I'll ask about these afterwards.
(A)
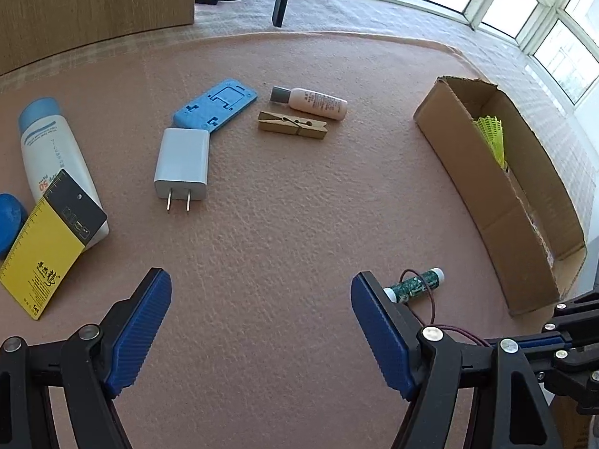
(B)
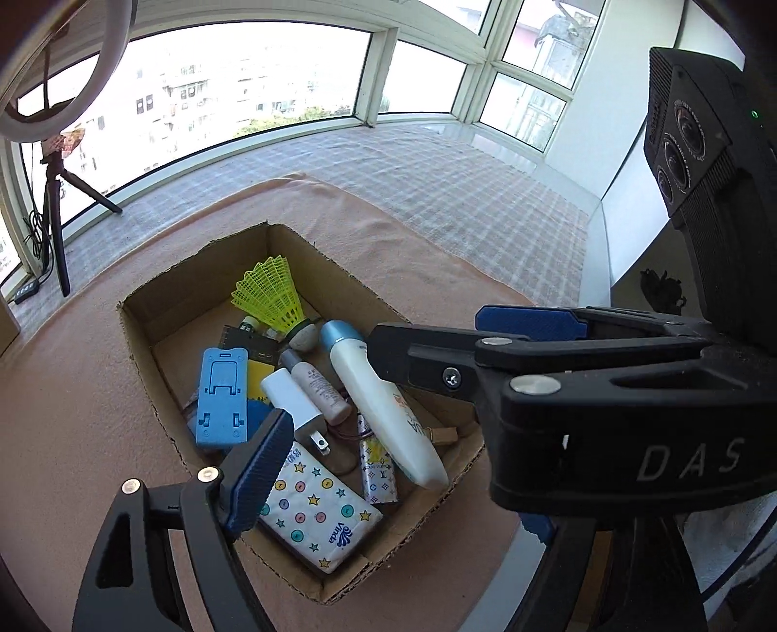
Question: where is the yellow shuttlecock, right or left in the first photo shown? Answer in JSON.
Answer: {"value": "right"}

